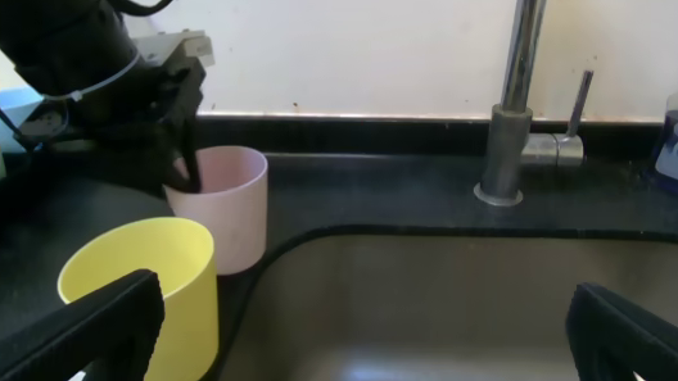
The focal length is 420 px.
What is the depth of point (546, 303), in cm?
40.3
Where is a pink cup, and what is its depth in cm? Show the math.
Pixel: (230, 204)
Opposite edges: (172, 208), (265, 211)
Apparent size = sqrt((265 - 172)^2 + (211 - 208)^2) = 93 px
Physical size ≈ 6.7 cm
Distance from the camera = focal length * physical size / apparent size = 420 * 6.7 / 93 = 30.3 cm
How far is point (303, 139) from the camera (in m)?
0.517
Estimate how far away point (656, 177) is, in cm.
46.9
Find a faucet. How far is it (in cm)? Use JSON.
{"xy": [518, 146], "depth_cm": 40.7}
